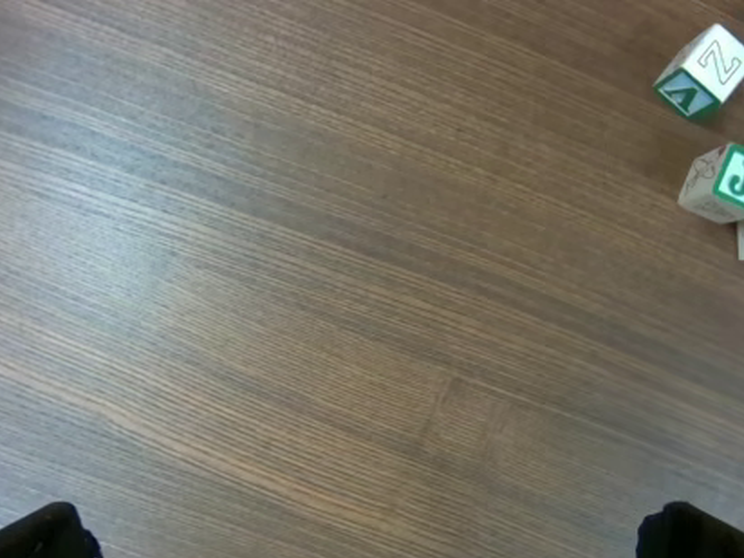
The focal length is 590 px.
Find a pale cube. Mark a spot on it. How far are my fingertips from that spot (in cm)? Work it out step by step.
Where the fingertips would meet: at (367, 534), depth ≈ 9.5 cm
Pale cube: at (716, 62), depth ≈ 30.5 cm
Forward = object depth − fingertip depth = 30.5 − 9.5 = 21.0 cm
Right of the fingertips ≈ 18.1 cm
Down from the fingertips ≈ -17.2 cm
Straight-line distance = √(forward² + right² + down²) = √(21.0² + 18.1² + (-17.2)²) = 32.6 cm
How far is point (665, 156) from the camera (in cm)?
33.4
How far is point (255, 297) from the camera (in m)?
0.32
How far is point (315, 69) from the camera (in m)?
0.32
